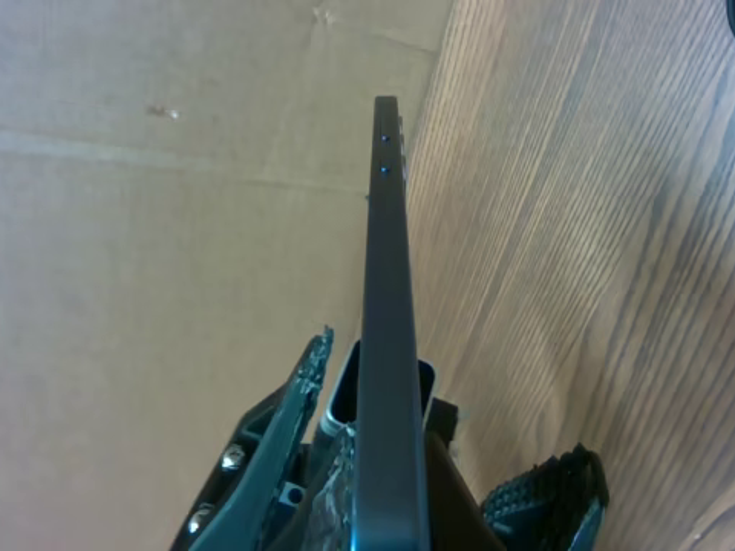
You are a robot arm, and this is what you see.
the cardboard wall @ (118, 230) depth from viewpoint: 42.0 cm
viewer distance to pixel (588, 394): 34.0 cm
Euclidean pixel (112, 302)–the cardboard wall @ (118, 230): 7.0 cm
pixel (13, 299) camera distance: 41.2 cm
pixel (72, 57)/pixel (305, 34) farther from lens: pixel (305, 34)
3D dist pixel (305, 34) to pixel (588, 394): 35.3 cm
